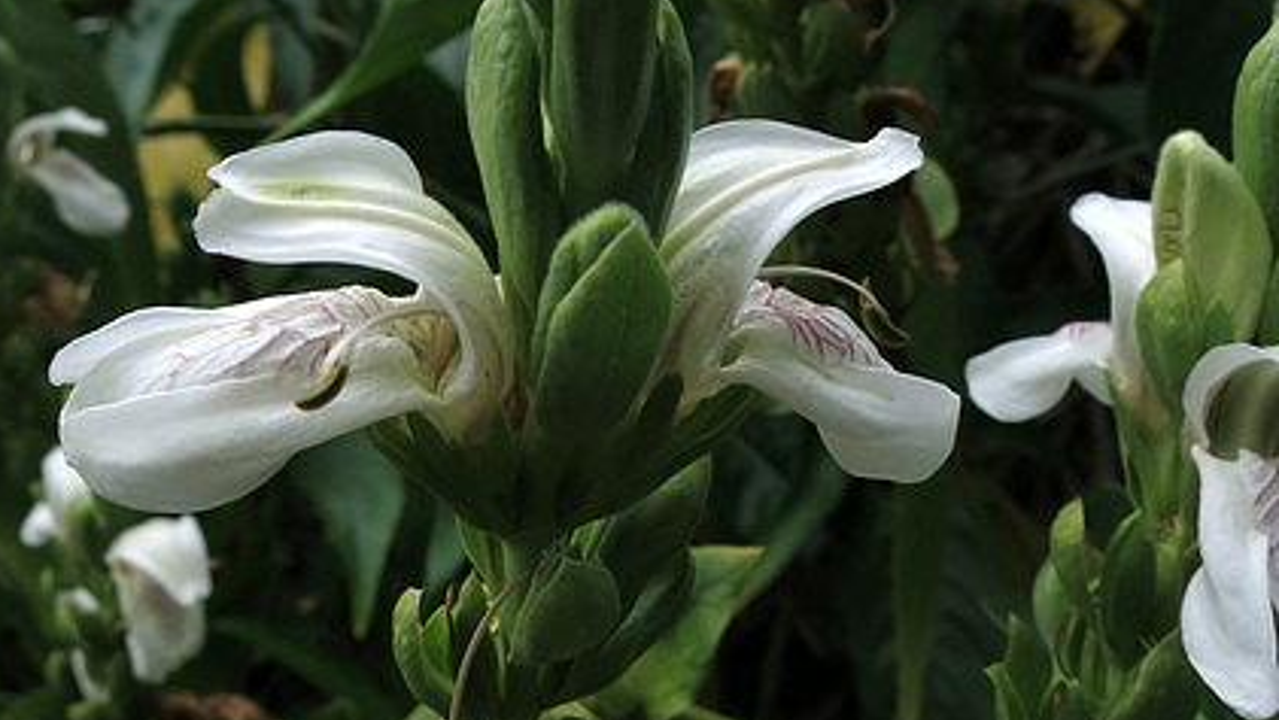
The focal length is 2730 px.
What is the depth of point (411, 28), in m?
0.229
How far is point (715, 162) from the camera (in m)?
0.139
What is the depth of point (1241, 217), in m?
0.148
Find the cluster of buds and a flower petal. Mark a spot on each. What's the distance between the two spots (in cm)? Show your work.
Cluster of buds: pixel (578, 268), depth ≈ 12.6 cm
Flower petal: pixel (229, 393), depth ≈ 12.8 cm
Offset in the image plane ≈ 1.7 cm
Depth offset = 12.8 - 12.6 = 0.2 cm
Straight-line distance = √(offset in the image plane² + depth offset²) = √(1.7² + 0.2²) = 1.7 cm
